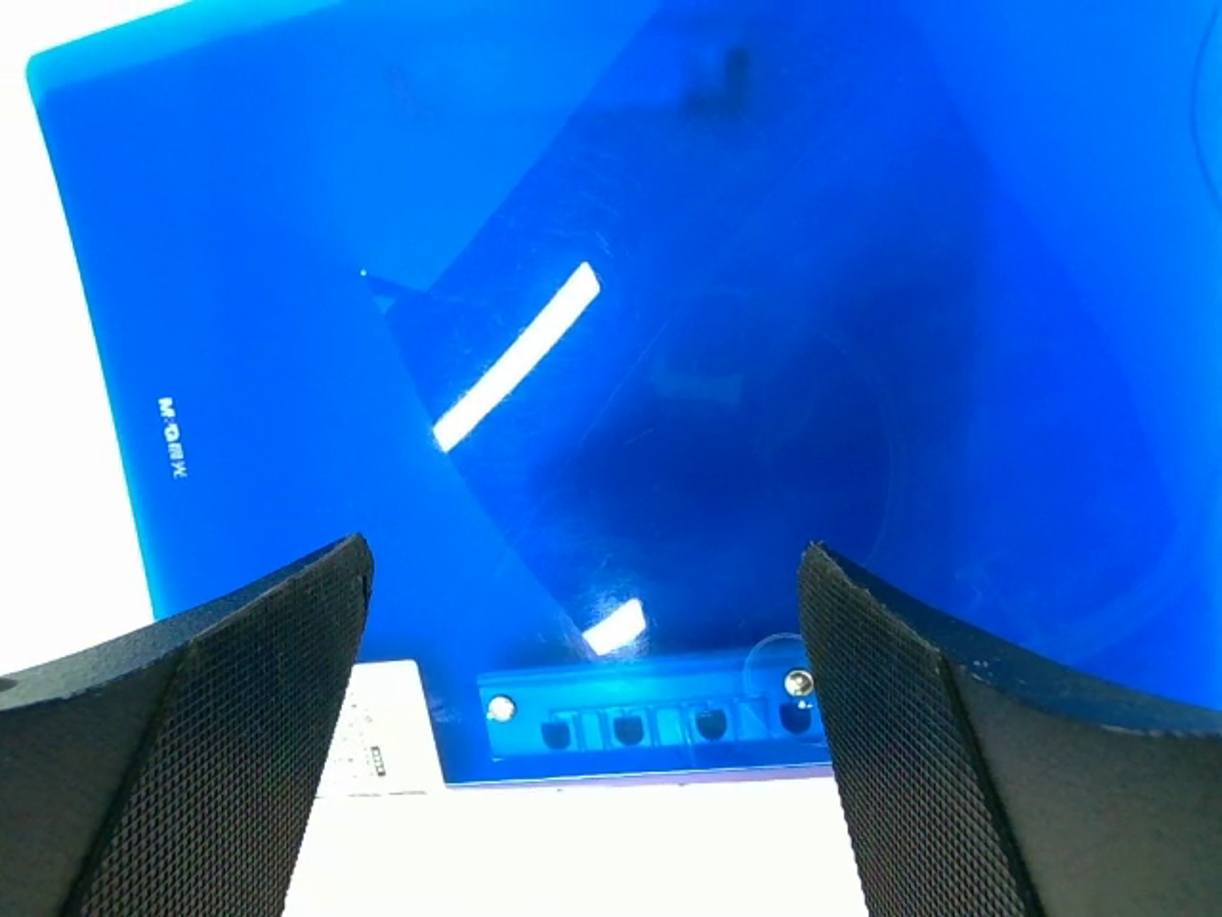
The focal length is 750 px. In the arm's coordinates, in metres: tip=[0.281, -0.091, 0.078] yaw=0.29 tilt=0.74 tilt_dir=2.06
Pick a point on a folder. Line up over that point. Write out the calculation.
Folder: pixel (764, 325)
Where the gripper would land: (628, 493)
Error right in the picture ≈ 0.035 m
Error up in the picture ≈ 0.046 m
Picture right, in the arm's axes = (cos(yaw), sin(yaw)) = (cos(0.29), sin(0.29)) = (0.958, 0.286)
Picture up, in the arm's axes = (-sin(yaw), cos(yaw)) = (-0.286, 0.958)
Move = error right · picture right + error up · picture up = 0.035 · (0.958, 0.286) + 0.046 · (-0.286, 0.958) = (0.020, 0.054) m
New position = tip + move = (0.281, -0.091) + (0.020, 0.054) = (0.301, -0.037) m
Distance to move = √(0.020² + 0.054²) = 0.058 m
Already lined up (within 0.02 m)? 0.058 ≥ 0.02, so no
